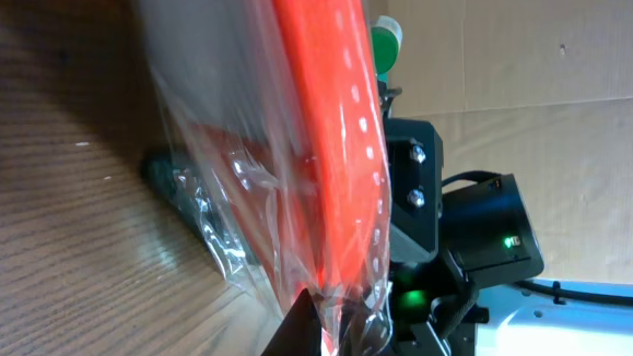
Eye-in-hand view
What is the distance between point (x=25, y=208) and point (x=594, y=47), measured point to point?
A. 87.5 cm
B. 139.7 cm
A

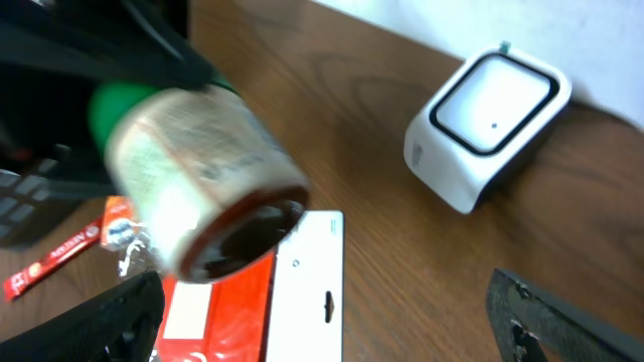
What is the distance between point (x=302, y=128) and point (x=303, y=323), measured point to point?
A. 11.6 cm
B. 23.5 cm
B

